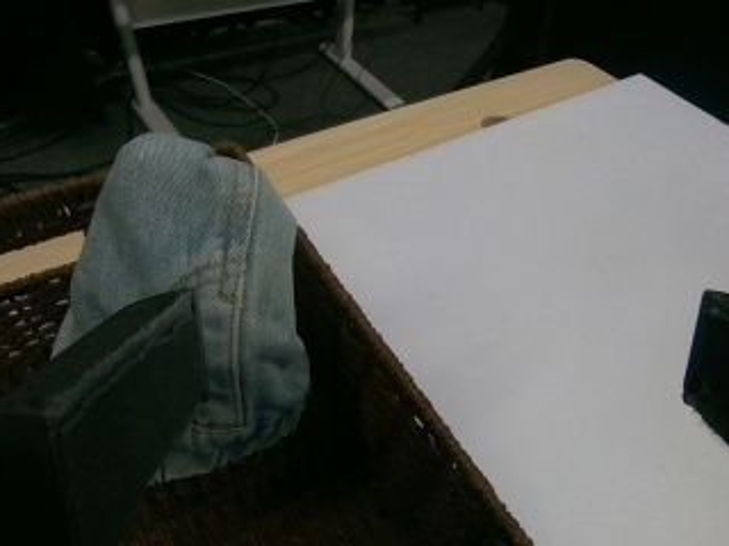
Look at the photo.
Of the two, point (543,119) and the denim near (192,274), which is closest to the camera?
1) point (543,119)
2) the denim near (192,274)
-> 2
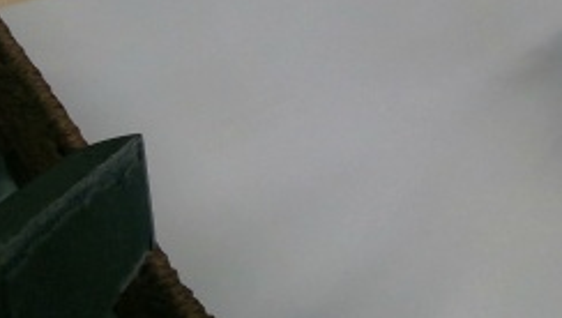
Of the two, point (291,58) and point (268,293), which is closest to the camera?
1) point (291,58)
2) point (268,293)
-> 2
